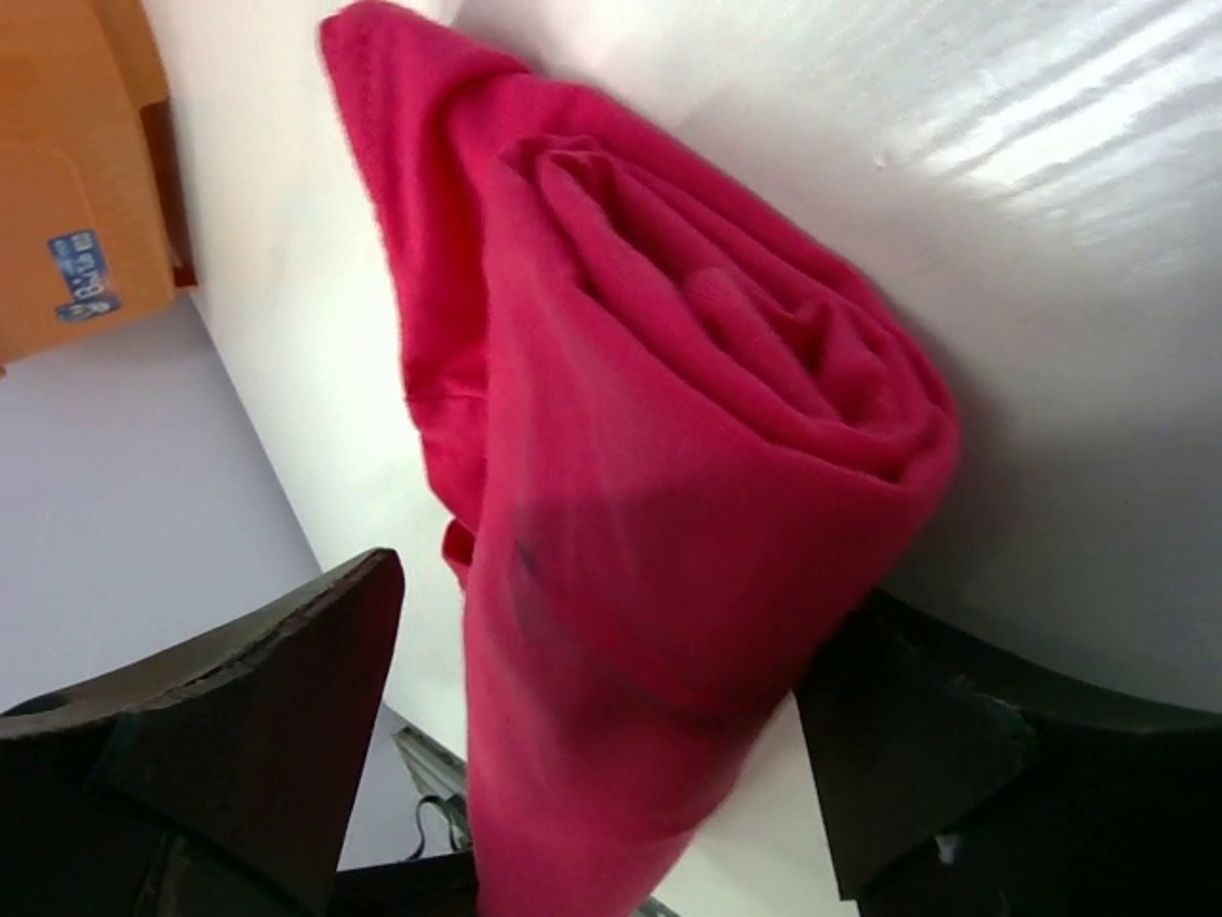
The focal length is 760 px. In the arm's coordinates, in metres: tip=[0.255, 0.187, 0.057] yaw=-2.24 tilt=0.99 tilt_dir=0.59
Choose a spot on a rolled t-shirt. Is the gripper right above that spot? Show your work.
Rolled t-shirt: at (688, 440)
Going straight down, the gripper lands at: (719, 498)
Offset right in the picture: about 0.042 m (measured in the arm's xy plane; from this camera angle, the point appears left of the landing spot)
Offset up in the picture: about 0.056 m
Picture right, in the arm's axes = (cos(yaw), sin(yaw)) = (cos(-2.24), sin(-2.24)) = (-0.620, -0.784)
Picture up, in the arm's axes = (-sin(yaw), cos(yaw)) = (0.784, -0.620)
Move = offset right * picture right + offset up * picture up = 0.042 * (-0.620, -0.784) + 0.056 * (0.784, -0.620) = (0.018, -0.068) m
Goal = tip + move = (0.255, 0.187) + (0.018, -0.068) = (0.273, 0.119) m
Distance to move = sqrt(0.018^2 + (-0.068)^2) = 0.070 m
Lined up (within 0.02 m)? 0.070 >= 0.02, so no
